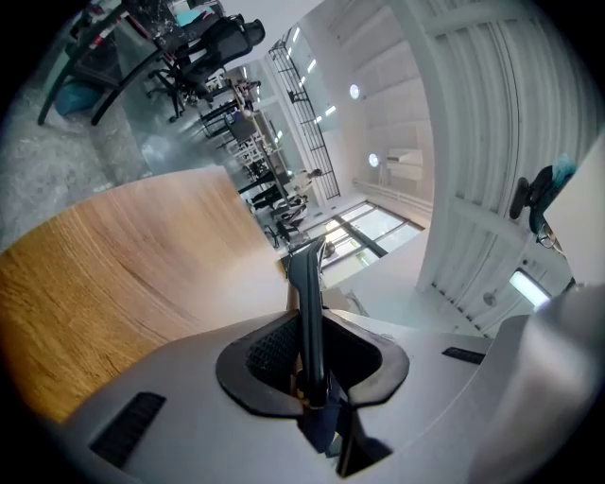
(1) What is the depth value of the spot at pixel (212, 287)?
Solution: about 9.2 in
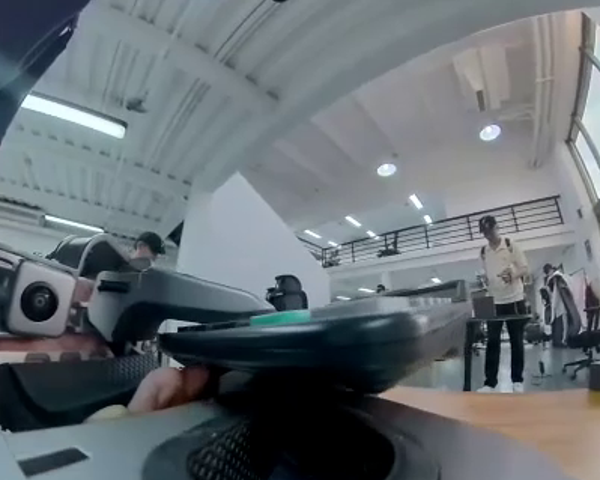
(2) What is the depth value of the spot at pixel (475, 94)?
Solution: about 134.2 in
